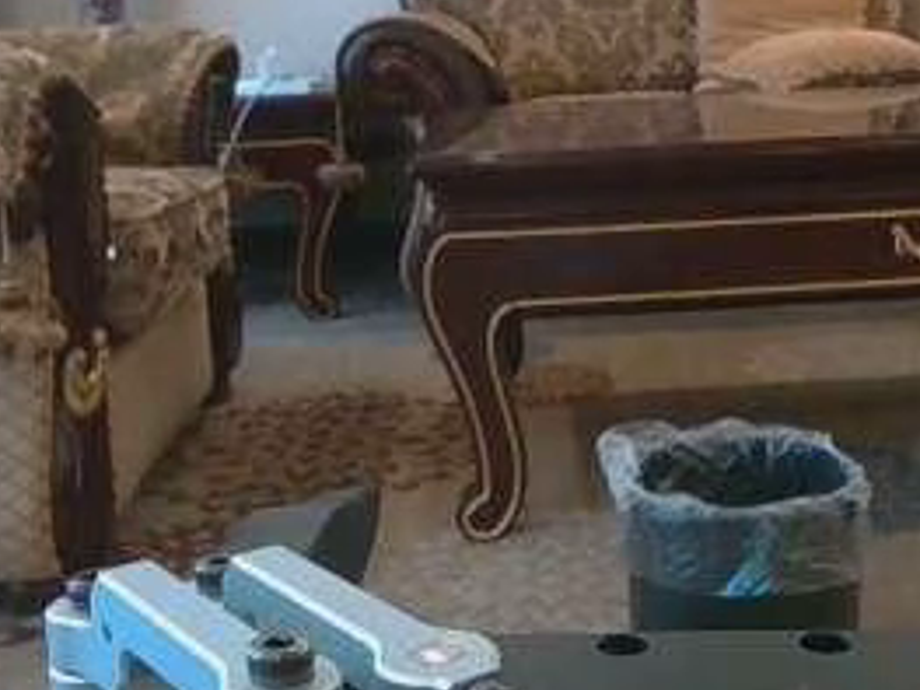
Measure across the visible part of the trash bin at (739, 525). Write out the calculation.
Physical span: about 21.0 cm
Endpoints: (624, 525), (862, 525)
Apparent span = 862 - 624 = 238 px
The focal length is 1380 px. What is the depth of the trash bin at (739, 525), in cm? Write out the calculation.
Distance from the camera = focal length * physical span / apparent span = 1380 * 21.0 / 238 = 121.8 cm
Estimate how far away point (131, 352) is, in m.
1.908
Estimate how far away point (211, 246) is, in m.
2.129
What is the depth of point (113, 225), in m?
1.788
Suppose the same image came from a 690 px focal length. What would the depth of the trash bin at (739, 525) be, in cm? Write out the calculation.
Distance from the camera = focal length * physical span / apparent span = 690 * 21.0 / 238 = 60.9 cm
